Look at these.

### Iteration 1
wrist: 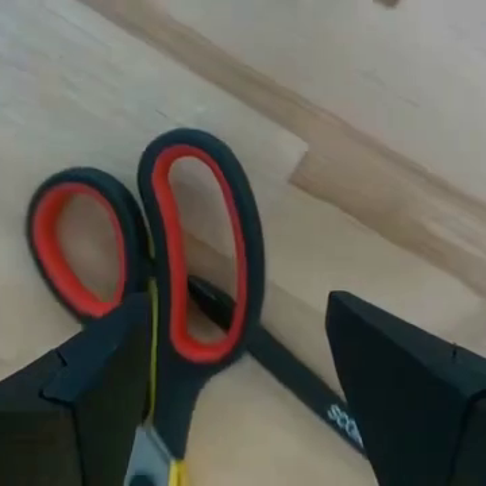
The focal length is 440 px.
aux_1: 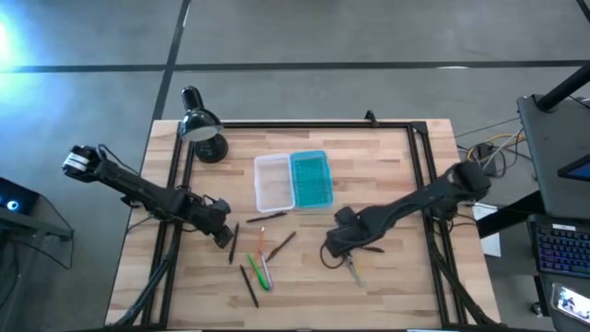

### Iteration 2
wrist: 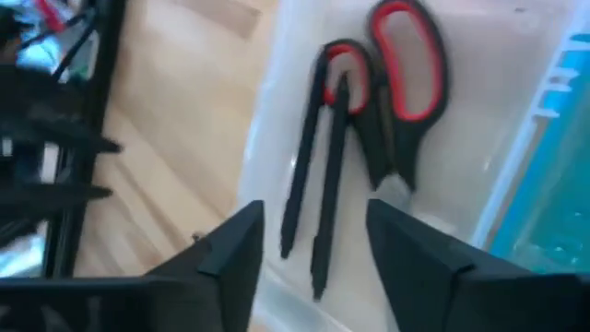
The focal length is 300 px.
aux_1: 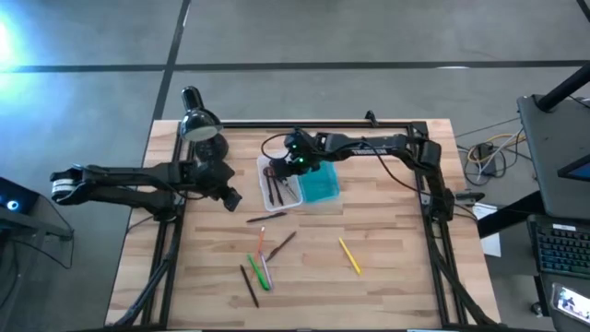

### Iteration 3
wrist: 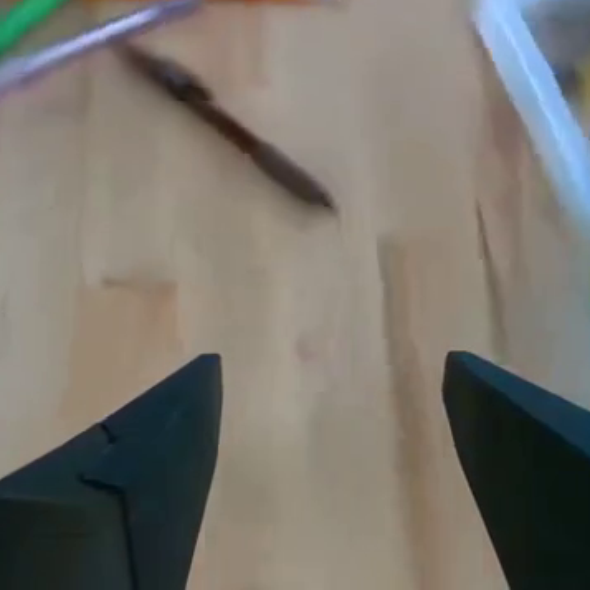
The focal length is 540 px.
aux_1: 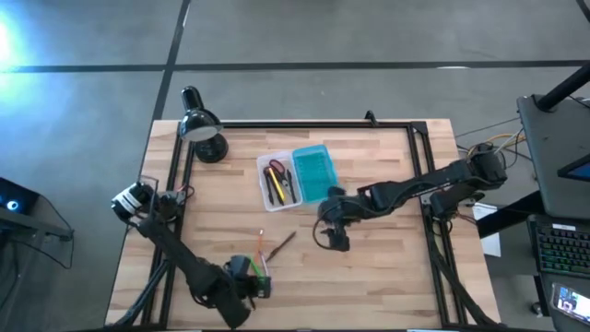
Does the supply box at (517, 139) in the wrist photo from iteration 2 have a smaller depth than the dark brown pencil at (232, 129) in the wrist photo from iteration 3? Yes
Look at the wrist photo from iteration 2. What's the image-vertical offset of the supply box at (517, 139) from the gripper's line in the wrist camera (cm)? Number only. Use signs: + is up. +2.1
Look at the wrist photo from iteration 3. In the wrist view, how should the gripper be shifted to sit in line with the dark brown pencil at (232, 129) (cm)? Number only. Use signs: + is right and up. -3.9, +4.0
